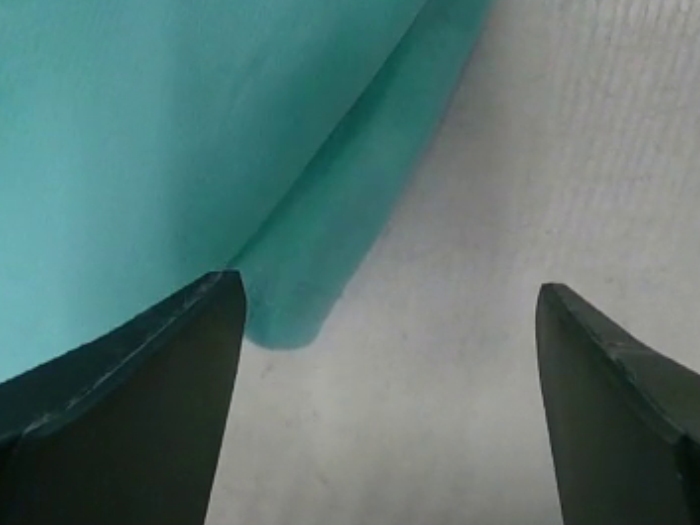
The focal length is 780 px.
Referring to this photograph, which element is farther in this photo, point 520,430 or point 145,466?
point 520,430

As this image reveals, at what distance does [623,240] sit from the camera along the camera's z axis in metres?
0.174

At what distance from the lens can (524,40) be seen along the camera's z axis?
15.3cm

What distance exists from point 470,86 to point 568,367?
6.9 centimetres

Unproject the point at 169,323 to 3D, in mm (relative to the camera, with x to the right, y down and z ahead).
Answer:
(-27, 9, 119)

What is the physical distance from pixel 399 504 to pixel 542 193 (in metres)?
0.104

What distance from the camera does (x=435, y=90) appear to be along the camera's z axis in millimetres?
159

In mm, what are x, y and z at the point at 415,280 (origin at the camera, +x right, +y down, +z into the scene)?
(16, 4, 186)

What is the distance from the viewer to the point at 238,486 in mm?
229

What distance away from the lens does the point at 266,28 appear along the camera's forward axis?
6.13 inches

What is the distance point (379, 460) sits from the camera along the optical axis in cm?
21.8

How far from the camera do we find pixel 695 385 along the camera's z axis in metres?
0.092

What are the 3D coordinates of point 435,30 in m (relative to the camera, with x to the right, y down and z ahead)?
(0.017, -0.046, 0.153)

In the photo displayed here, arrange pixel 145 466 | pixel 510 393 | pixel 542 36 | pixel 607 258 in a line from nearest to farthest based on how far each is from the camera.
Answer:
1. pixel 145 466
2. pixel 542 36
3. pixel 607 258
4. pixel 510 393

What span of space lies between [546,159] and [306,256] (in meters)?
0.058

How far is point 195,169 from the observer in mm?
172

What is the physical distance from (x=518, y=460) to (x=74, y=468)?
0.498 feet

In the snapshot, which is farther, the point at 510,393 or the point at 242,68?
the point at 510,393

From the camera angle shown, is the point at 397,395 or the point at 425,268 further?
the point at 397,395

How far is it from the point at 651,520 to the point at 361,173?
0.353 feet

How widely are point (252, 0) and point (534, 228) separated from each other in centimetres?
7.9

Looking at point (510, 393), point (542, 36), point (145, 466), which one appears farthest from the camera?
point (510, 393)

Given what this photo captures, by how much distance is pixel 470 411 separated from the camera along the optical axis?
205 mm
